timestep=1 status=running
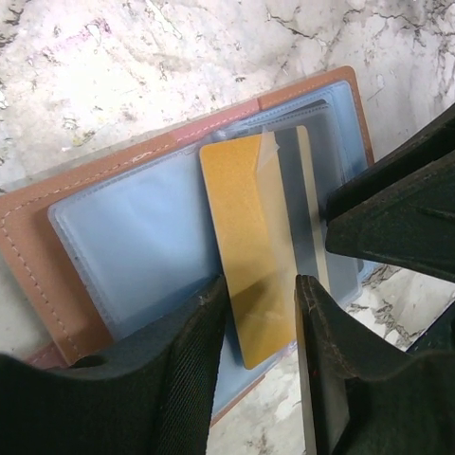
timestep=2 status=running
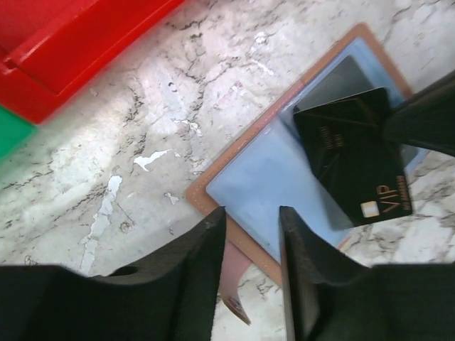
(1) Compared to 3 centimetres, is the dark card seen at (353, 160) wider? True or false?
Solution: True.
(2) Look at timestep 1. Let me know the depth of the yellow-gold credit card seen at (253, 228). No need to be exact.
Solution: 15 centimetres.
